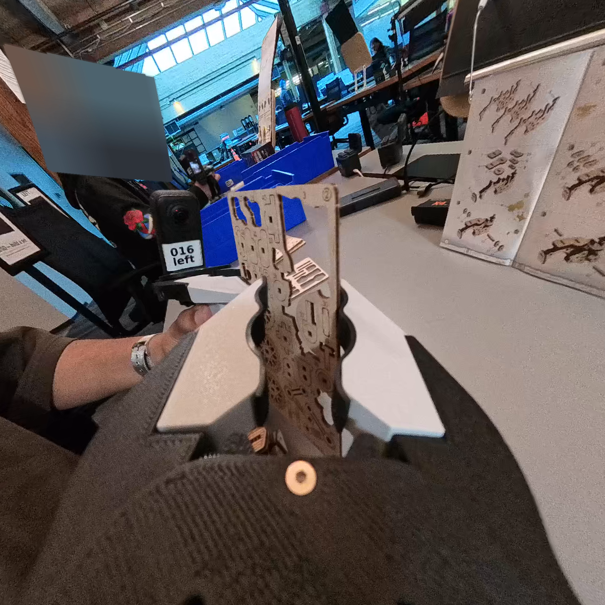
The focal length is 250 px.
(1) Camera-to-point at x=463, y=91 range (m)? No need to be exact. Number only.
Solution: 0.3
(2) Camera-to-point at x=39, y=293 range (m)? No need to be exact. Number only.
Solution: 3.2
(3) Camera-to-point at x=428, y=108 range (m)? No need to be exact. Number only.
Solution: 1.8
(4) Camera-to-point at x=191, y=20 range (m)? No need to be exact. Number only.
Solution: 4.8
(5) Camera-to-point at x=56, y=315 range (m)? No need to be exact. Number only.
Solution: 3.3
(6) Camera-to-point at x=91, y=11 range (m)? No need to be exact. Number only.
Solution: 3.9
